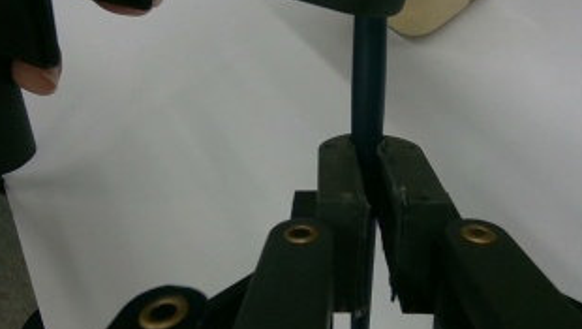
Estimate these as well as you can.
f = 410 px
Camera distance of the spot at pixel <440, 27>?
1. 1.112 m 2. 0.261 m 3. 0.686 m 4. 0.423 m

2

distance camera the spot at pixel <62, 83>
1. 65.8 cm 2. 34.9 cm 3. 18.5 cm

2

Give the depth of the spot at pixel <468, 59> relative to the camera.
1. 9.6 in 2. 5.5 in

1

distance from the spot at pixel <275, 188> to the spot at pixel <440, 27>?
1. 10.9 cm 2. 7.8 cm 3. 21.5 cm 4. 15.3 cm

4

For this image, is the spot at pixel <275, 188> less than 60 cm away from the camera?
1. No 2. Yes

2

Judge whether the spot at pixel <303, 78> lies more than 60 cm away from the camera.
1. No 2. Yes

1

